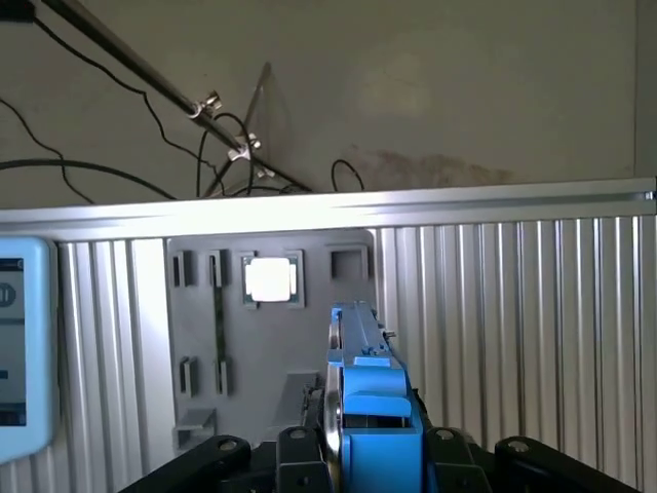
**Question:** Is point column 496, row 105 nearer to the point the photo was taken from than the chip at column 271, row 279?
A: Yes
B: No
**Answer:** B

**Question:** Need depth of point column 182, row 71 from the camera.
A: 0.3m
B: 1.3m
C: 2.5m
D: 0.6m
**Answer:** B

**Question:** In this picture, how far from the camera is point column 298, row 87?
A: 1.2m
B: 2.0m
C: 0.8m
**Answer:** A

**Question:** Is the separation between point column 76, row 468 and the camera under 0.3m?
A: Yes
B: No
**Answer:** B

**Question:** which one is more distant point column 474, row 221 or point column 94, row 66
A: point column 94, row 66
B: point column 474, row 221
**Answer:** A

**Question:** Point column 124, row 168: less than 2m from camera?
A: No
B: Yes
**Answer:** B

